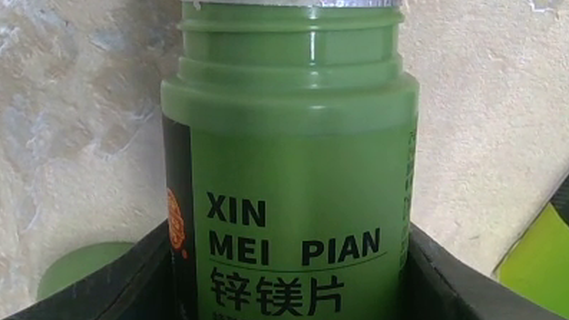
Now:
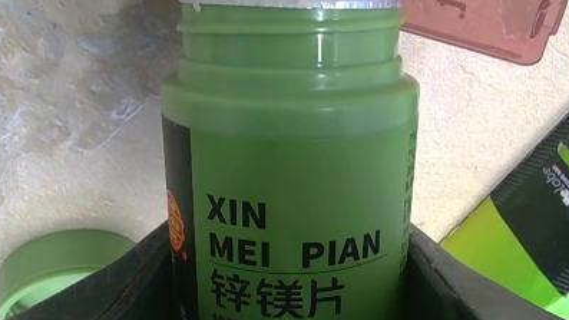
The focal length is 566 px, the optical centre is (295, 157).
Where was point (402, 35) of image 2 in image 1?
[418, 17]
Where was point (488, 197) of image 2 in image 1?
[548, 203]
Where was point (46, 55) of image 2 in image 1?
[61, 53]
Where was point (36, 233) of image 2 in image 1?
[70, 246]
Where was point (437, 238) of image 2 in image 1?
[498, 255]
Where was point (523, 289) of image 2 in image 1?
out of view
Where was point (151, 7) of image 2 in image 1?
out of view
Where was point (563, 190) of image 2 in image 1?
out of view
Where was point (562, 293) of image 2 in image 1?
out of view
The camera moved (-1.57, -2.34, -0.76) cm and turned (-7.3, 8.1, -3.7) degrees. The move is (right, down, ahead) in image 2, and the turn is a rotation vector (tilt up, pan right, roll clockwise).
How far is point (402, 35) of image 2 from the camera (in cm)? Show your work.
Same point in image 1: (418, 17)
Lens distortion: small
Without the rotation = (418, 17) rotated by (7.3, -8.1, 3.7) degrees = (351, -53)
Parallax in y = -53 - 35 = -88 px
Pixels from centre = -53 - 157 = -210 px
Depth = (focal length * move down - pixels from centre * move ahead) / parallax = (566 * (-2.34) - (-210) * (-0.76)) / (-88) = (-1324.44 - 159.6) / (-88) = -1484.04 / (-88) = 16.9 cm
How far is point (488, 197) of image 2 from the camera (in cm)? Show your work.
Same point in image 1: (548, 203)
Lens distortion: small
Without the rotation = (548, 203) rotated by (7.3, -8.1, 3.7) degrees = (455, 143)
Parallax in y = 143 - 197 = -54 px
Pixels from centre = 143 - 157 = -14 px
Depth = (focal length * move down - pixels from centre * move ahead) / parallax = (566 * (-2.34) - (-14) * (-0.76)) / (-54) = (-1324.44 - 10.64) / (-54) = -1335.08 / (-54) = 24.7 cm
